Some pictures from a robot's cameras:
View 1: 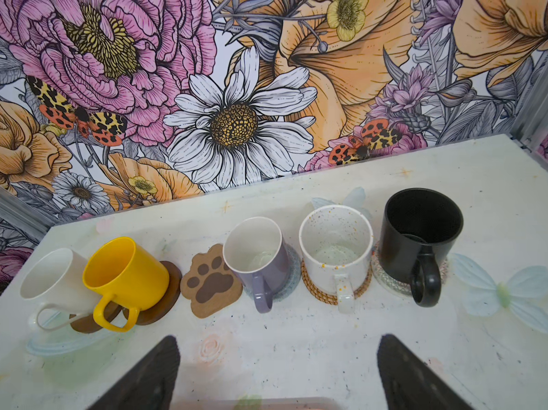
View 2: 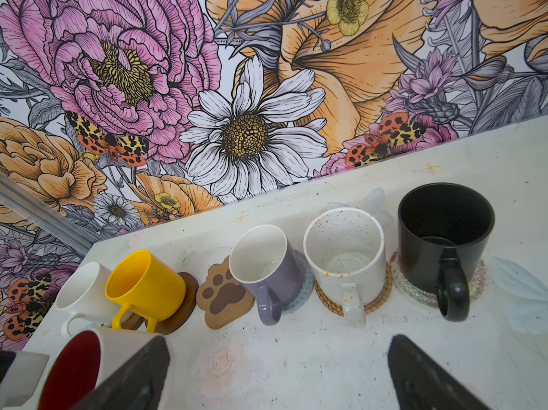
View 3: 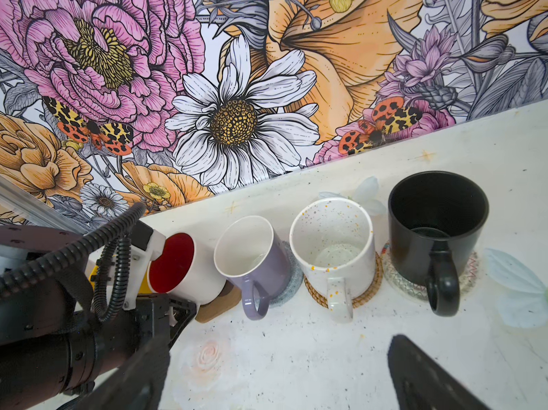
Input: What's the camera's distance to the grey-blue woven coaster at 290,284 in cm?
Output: The camera is 33.2 cm from the grey-blue woven coaster at 290,284.
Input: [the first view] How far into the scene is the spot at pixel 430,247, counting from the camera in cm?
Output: The spot at pixel 430,247 sits about 24.6 cm away.
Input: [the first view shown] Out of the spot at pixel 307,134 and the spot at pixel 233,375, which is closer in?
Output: The spot at pixel 233,375 is nearer.
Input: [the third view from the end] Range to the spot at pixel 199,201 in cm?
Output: Roughly 55.7 cm from the viewpoint.
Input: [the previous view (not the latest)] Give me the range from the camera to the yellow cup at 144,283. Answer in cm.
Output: Looks like 34.4 cm.
